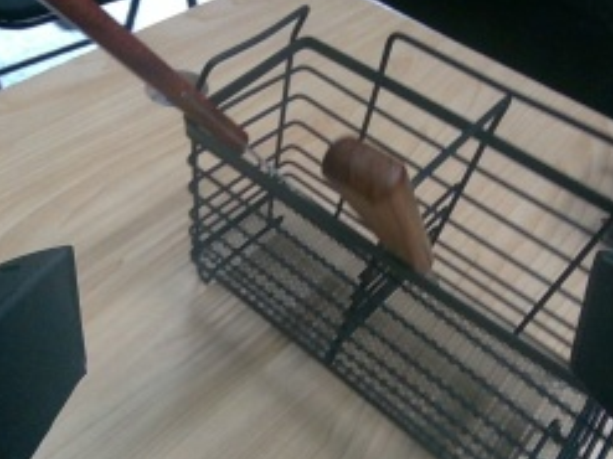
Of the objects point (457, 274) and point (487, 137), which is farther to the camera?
point (457, 274)

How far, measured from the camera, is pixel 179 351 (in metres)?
0.281

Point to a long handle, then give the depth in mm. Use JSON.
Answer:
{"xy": [125, 50], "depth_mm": 176}

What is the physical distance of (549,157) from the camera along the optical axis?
43.8cm

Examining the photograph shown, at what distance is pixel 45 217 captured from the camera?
327 millimetres

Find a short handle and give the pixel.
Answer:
(378, 199)

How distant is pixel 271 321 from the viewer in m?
0.299

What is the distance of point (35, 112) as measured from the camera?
387 mm

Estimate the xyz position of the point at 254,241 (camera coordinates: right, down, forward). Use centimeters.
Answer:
(-3.2, 0.8, 32.8)

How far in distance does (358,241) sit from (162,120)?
26.4 centimetres

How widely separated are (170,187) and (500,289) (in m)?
0.224

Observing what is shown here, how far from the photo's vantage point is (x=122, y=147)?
14.81 inches

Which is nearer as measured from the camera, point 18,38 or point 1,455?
point 1,455

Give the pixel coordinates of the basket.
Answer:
(447,328)

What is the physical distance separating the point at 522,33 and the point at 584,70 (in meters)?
0.168

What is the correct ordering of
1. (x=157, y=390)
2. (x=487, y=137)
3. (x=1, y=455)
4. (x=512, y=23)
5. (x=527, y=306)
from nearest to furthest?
(x=1, y=455) < (x=487, y=137) < (x=157, y=390) < (x=527, y=306) < (x=512, y=23)

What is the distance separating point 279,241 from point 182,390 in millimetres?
113

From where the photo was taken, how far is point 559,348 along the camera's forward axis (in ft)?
1.046

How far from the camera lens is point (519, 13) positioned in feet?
4.282

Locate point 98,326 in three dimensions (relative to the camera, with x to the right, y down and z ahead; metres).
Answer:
(-0.113, 0.052, 0.283)
